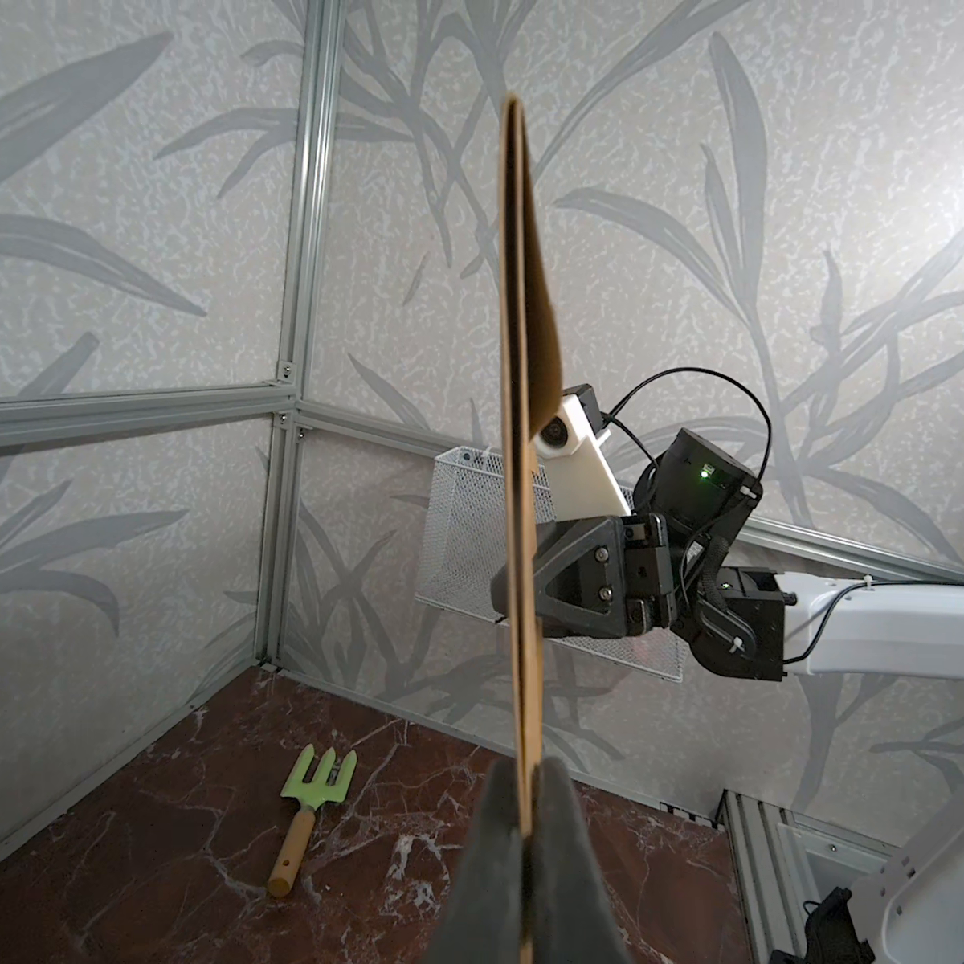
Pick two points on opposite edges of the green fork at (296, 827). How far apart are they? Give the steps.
Physical size ≈ 17.0 cm
Endpoints: (267, 890), (334, 750)
Apparent size = √((334 − 267)² + (890 − 750)²) = 155 px
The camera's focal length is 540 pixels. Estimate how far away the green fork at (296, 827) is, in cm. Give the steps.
Depth = focal length × physical size ÷ apparent size = 540 × 17.0 ÷ 155 = 59.2 cm
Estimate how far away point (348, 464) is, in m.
0.807
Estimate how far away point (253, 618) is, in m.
0.851
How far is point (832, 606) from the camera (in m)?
0.371
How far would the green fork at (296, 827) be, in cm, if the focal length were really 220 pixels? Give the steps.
Depth = focal length × physical size ÷ apparent size = 220 × 17.0 ÷ 155 = 24.1 cm
